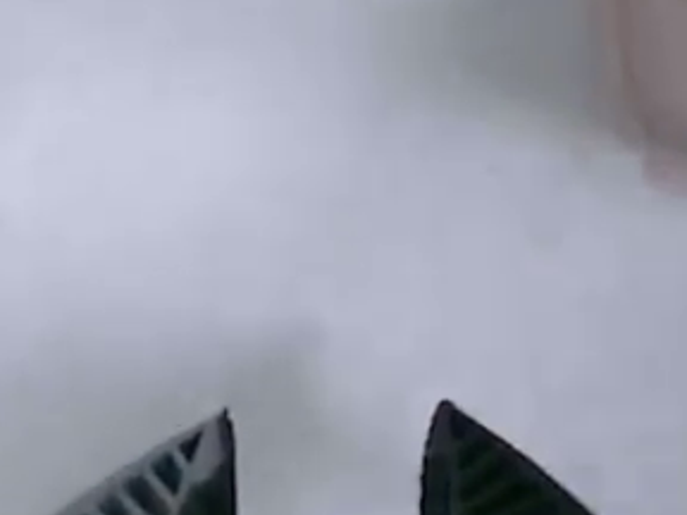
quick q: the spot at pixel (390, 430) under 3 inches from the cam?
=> no
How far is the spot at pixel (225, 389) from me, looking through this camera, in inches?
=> about 6.2 inches
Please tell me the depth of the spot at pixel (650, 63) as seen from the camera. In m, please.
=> about 0.152 metres
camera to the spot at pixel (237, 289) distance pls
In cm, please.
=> about 15.8 centimetres
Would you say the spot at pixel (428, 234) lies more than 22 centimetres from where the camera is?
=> no
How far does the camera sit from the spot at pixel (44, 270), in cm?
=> about 16.0 centimetres
